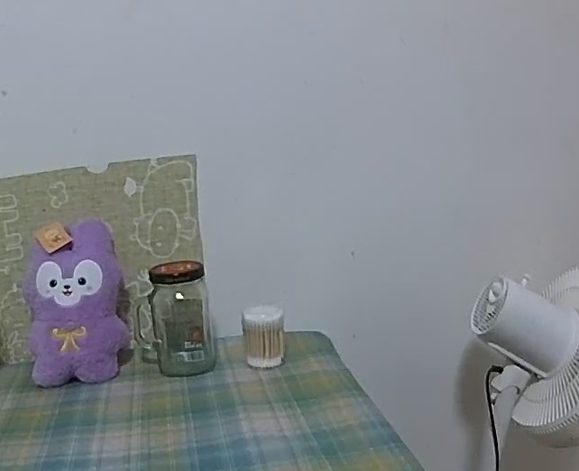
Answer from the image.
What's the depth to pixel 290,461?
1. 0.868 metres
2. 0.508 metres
2
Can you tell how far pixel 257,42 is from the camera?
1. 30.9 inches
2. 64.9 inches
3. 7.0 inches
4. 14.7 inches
1
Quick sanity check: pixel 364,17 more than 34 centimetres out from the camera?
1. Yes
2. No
1
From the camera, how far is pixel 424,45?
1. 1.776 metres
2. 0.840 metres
2
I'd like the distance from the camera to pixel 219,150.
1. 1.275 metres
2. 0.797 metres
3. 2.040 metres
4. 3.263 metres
2
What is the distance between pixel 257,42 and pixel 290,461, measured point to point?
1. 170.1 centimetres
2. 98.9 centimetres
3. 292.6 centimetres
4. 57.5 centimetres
4
